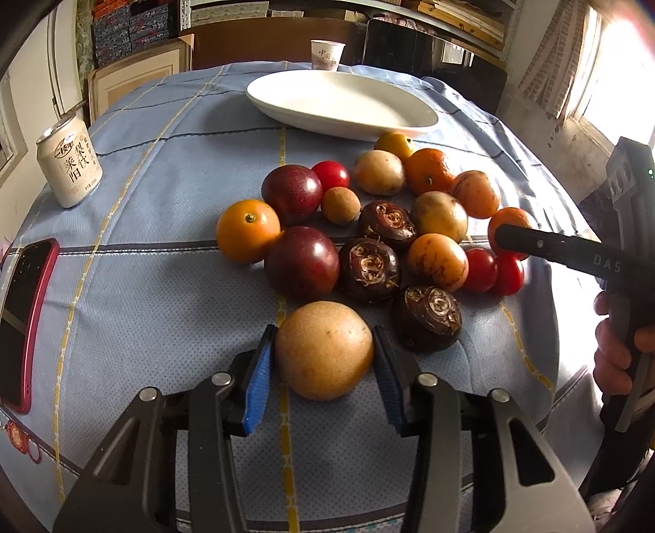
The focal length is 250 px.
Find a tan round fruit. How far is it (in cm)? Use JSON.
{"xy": [324, 343], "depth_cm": 9.7}
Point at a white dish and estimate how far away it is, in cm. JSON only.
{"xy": [339, 104], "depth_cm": 30.9}
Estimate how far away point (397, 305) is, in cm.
13.0
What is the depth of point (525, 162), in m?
0.325
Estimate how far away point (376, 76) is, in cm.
48.1
